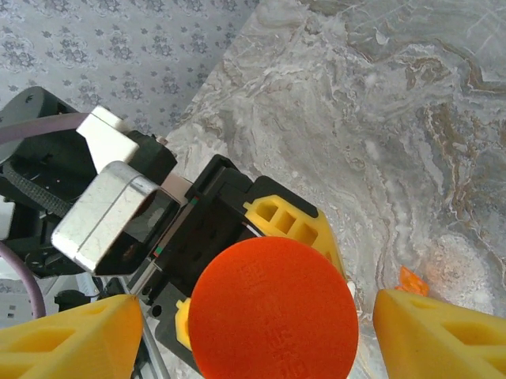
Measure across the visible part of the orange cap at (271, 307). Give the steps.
Physical span ≈ 4.5 cm
Edge pixels: (190, 307), (354, 307)
Span in pixels = 354 - 190 = 164 px
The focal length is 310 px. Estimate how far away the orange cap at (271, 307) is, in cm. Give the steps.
Depth = focal length * physical span / span in pixels = 310 * 4.5 / 164 = 8.5 cm
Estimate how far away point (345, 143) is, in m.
0.429
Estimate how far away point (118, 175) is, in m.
0.119
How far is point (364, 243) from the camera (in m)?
0.368
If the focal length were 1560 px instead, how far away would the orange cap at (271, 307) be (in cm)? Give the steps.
Depth = focal length * physical span / span in pixels = 1560 * 4.5 / 164 = 42.8 cm
